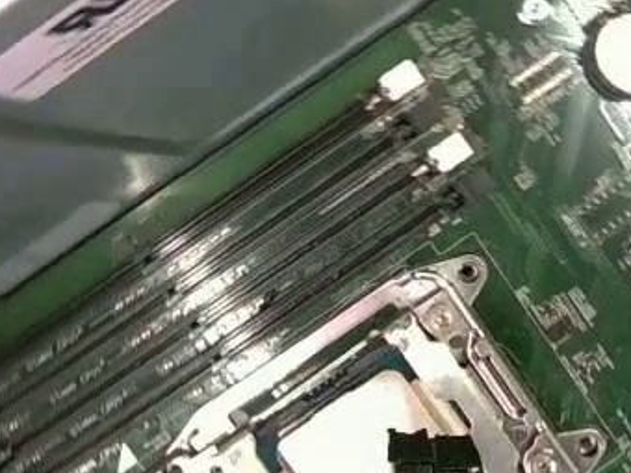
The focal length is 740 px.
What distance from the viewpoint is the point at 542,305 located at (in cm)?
19.1

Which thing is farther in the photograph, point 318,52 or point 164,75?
point 318,52

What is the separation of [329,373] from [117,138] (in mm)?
90

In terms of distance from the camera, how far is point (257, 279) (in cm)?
19.6

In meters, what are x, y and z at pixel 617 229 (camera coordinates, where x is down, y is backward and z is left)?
(-0.002, -0.187, -0.080)

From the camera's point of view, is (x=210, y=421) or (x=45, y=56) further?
(x=210, y=421)

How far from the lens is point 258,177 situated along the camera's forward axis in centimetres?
19.3

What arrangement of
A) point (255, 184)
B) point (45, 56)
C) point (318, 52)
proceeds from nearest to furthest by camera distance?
point (45, 56)
point (318, 52)
point (255, 184)

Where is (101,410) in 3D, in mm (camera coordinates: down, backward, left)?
(46, -204, 56)

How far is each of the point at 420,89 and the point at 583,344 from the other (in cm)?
8.0

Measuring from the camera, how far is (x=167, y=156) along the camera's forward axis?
0.576 ft

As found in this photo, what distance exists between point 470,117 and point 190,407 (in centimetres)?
10.7

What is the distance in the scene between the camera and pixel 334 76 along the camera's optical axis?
0.622ft

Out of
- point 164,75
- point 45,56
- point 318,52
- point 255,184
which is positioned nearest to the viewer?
point 45,56

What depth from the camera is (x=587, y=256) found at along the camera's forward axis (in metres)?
0.189

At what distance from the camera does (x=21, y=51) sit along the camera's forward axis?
79mm

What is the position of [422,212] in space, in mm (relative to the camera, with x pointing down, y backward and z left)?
(-6, -189, -28)

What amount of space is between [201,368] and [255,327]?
18 millimetres

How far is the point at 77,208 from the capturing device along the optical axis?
0.590 ft

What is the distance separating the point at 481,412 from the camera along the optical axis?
0.189m

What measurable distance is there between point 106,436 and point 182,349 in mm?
32

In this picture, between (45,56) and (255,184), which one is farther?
(255,184)
